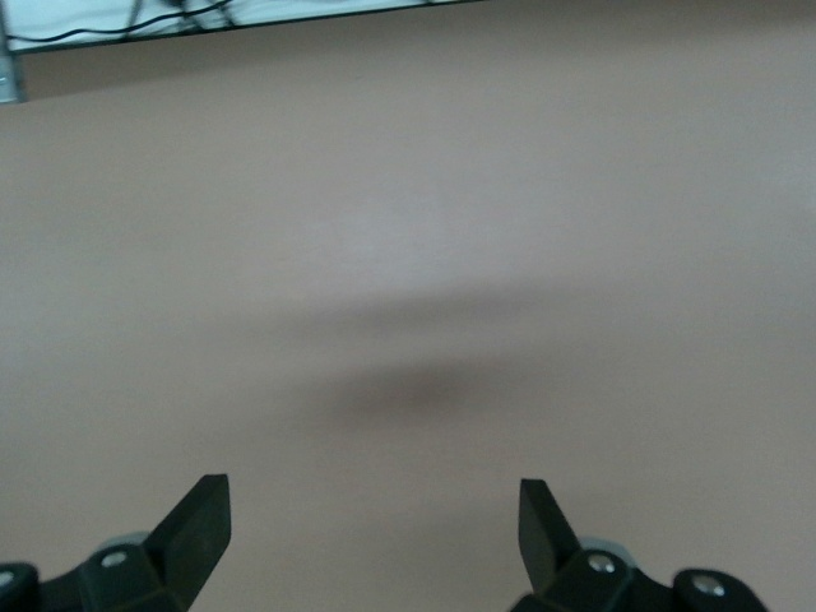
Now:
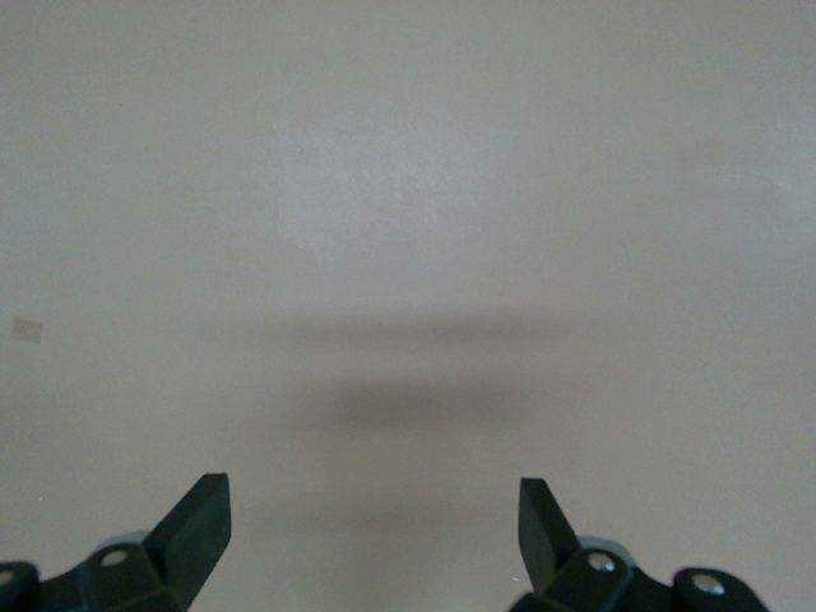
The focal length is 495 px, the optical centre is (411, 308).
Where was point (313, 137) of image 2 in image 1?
[483, 265]
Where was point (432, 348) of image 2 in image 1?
[630, 470]
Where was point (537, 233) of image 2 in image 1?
[732, 335]
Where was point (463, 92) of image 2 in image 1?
[638, 197]
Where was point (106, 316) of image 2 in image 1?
[283, 475]
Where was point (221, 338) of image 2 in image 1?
[404, 484]
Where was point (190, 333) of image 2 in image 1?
[372, 482]
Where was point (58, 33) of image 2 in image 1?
[216, 197]
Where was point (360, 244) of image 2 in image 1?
[543, 369]
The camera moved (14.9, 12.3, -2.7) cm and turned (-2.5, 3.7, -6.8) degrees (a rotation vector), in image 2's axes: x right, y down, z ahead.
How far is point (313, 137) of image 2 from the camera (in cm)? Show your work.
Match in image 1: (483, 265)
Lens distortion: small
Without the rotation = (483, 265) rotated by (2.5, -3.7, 6.8) degrees = (457, 251)
Shift in x = 457 - 313 = 144 px
Pixels from centre = 457 - 411 = 46 px
Depth = (focal length * move right - pixels from centre * move ahead) / shift = (495 * 14.9 - 46 * (-2.7)) / 144 = (7375.5 - (-124.2)) / 144 = 7499.7 / 144 = 52.1 cm
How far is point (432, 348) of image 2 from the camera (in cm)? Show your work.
Match in image 1: (630, 470)
Lens distortion: small
Without the rotation = (630, 470) rotated by (2.5, -3.7, 6.8) degrees = (572, 465)
Shift in x = 572 - 432 = 140 px
Pixels from centre = 572 - 411 = 161 px
Depth = (focal length * move right - pixels from centre * move ahead) / shift = (495 * 14.9 - 161 * (-2.7)) / 140 = (7375.5 - (-434.7)) / 140 = 7810.2 / 140 = 55.8 cm
